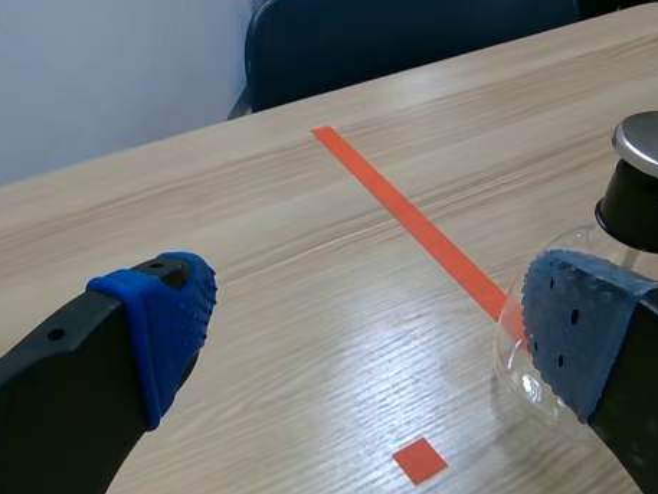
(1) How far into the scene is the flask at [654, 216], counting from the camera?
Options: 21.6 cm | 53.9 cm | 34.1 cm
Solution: 21.6 cm
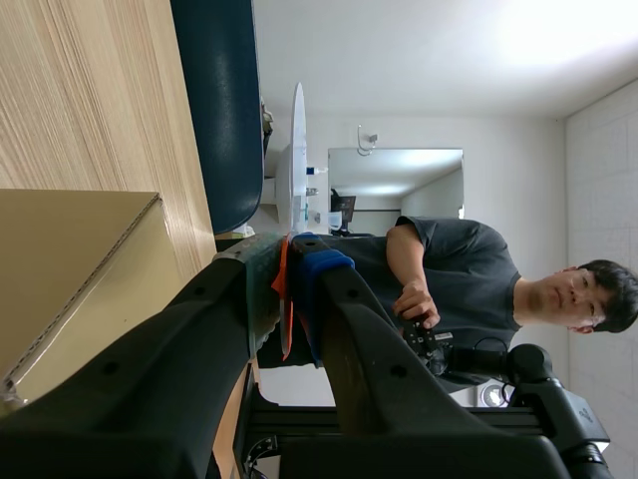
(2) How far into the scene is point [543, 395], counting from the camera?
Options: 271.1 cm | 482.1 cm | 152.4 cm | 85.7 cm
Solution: 85.7 cm
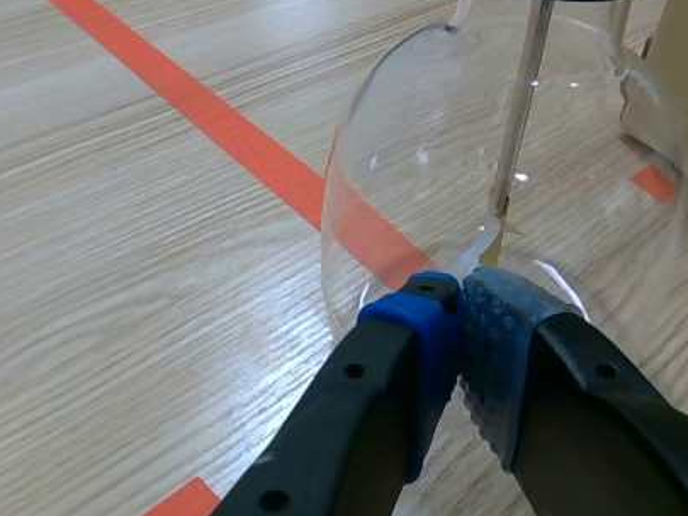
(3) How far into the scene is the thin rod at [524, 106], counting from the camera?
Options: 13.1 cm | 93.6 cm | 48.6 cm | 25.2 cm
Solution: 13.1 cm
